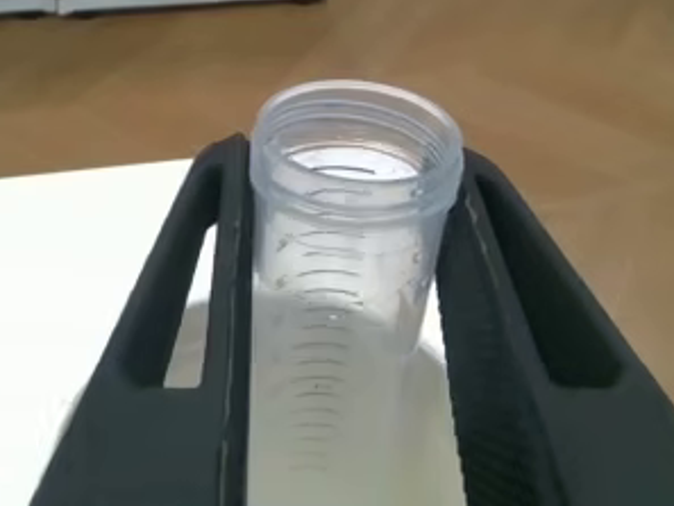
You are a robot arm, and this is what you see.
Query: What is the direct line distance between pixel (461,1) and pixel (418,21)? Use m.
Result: 0.15 meters.
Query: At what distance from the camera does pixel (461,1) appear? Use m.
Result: 1.69 meters.
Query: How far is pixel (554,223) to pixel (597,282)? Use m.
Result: 0.13 meters.
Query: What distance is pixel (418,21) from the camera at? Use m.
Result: 1.62 meters.
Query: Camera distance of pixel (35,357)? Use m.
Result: 0.22 meters.
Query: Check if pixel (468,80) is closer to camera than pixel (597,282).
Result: Nope.
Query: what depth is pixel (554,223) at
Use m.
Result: 1.28 meters.
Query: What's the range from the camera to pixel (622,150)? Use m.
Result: 1.43 meters.
